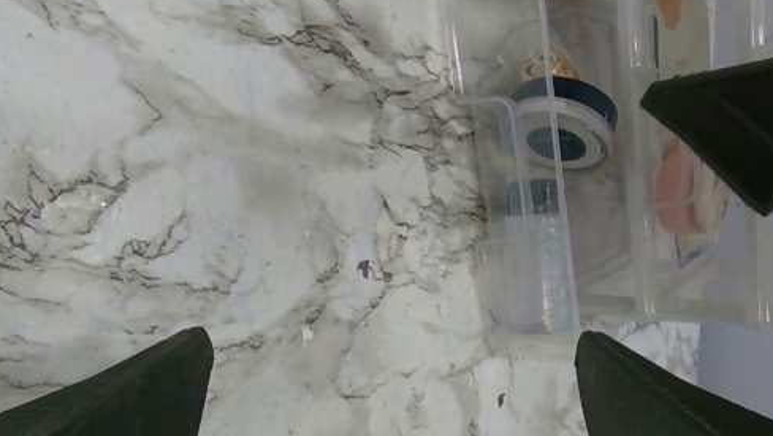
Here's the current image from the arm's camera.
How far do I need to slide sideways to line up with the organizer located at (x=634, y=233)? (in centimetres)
Right by 14.3 centimetres
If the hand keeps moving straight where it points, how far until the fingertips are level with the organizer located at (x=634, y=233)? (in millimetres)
Roughly 187 millimetres
